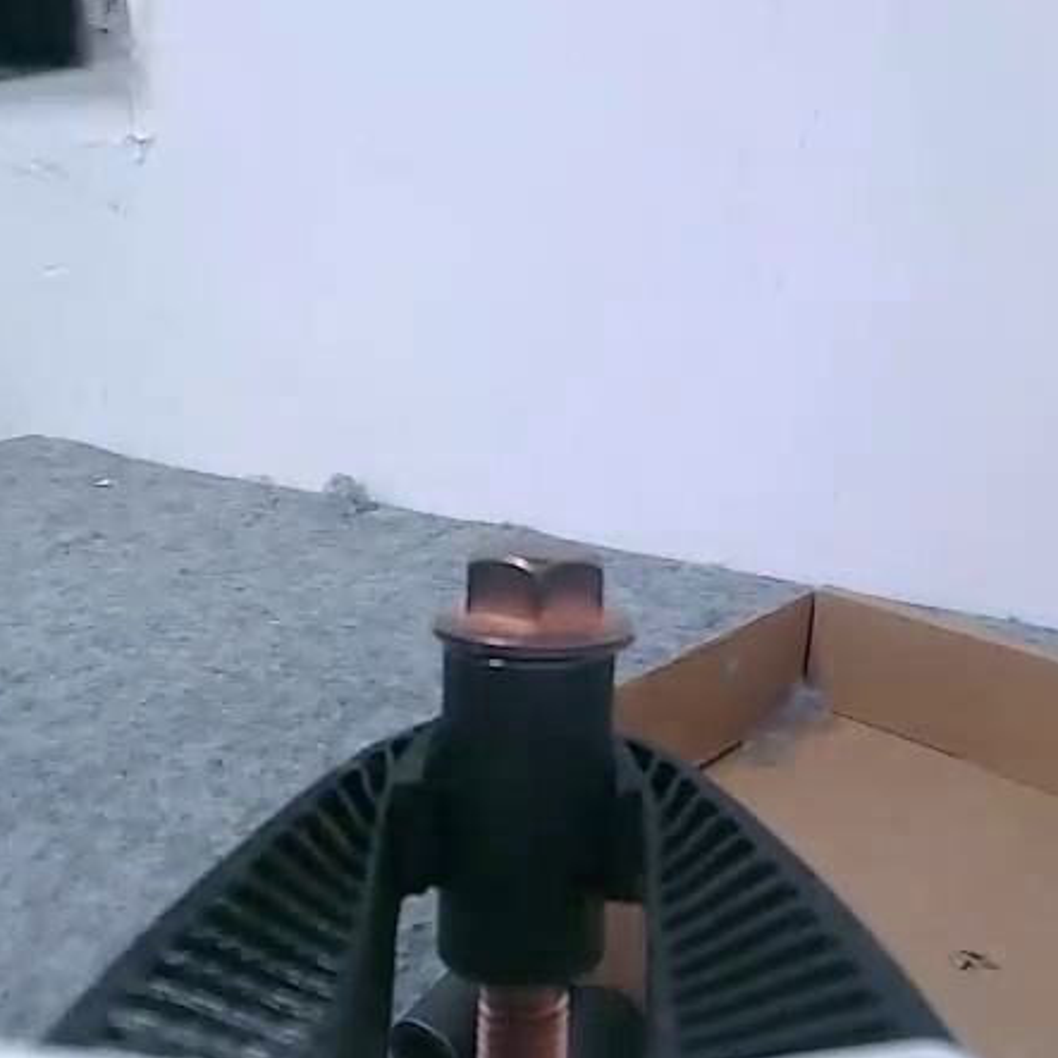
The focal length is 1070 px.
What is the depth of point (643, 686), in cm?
31.0
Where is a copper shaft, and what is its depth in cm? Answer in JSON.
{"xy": [521, 1020], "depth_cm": 12.2}
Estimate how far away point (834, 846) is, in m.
0.30
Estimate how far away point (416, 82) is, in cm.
51.5
